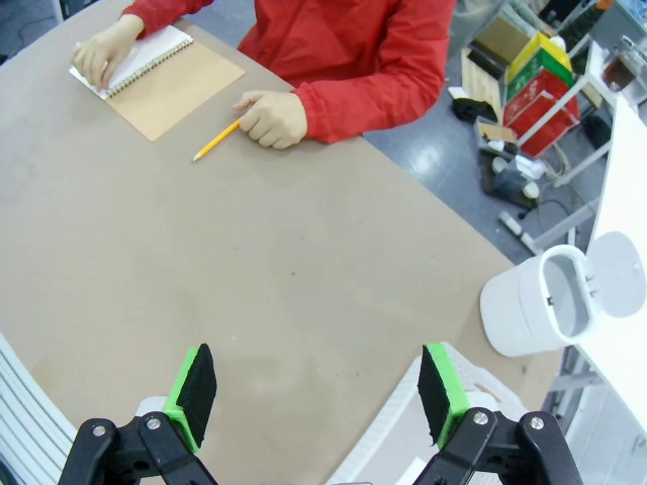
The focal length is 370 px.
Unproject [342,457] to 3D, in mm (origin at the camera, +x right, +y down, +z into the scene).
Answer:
(23, 255, 405)

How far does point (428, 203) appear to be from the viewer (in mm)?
565

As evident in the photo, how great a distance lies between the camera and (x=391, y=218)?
53.9 centimetres

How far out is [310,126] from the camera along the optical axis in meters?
0.51

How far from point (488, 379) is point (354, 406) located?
173mm

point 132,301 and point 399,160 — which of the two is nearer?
point 132,301

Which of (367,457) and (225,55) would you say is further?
(225,55)

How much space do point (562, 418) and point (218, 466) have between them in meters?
1.80

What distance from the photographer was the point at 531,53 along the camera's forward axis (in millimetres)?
1966

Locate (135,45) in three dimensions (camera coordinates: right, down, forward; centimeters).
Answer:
(-35.3, -38.6, 54.7)

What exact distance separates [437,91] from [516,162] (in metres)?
1.32

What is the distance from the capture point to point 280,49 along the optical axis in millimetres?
630

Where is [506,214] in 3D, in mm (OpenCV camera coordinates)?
(958, -193, 1751)

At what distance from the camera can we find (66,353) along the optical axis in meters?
0.37

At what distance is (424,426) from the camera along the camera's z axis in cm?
43.9

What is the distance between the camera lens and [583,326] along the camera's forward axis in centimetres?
42.4

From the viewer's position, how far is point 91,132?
0.47 m

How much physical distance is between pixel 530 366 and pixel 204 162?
59.6 cm

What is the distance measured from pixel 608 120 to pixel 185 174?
11.979 feet

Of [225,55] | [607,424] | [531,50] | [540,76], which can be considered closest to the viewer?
[225,55]

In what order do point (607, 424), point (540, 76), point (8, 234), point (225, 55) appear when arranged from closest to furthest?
1. point (8, 234)
2. point (225, 55)
3. point (607, 424)
4. point (540, 76)

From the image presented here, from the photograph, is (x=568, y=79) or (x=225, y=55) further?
(x=568, y=79)

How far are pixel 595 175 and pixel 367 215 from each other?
2.68 metres
